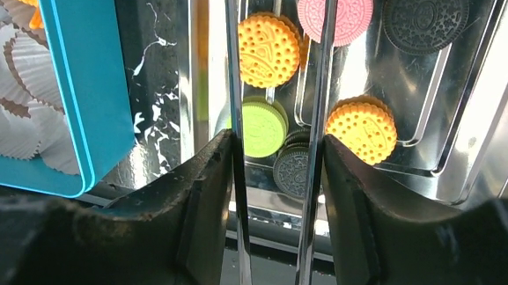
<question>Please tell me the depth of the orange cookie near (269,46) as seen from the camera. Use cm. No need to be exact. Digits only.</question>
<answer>22</answer>
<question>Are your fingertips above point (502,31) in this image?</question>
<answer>No</answer>
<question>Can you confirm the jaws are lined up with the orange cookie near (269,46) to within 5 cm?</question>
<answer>Yes</answer>
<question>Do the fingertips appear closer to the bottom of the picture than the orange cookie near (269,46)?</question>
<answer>Yes</answer>
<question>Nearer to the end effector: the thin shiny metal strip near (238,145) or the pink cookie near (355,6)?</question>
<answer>thin shiny metal strip</answer>
